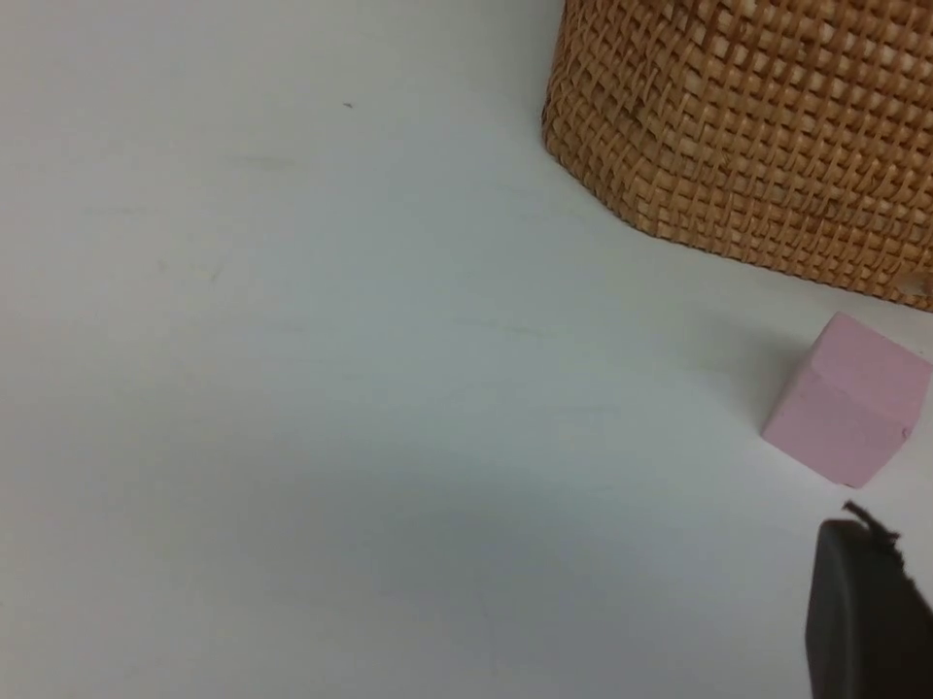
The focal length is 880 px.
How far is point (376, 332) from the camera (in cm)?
25.7
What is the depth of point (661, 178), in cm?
31.1
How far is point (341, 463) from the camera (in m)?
0.223
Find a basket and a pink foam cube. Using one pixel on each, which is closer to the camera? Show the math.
Basket: at (875, 147), depth: about 30.0 cm
Pink foam cube: at (852, 399), depth: about 25.0 cm
Comparison: 25.0 < 30.0
Answer: pink foam cube
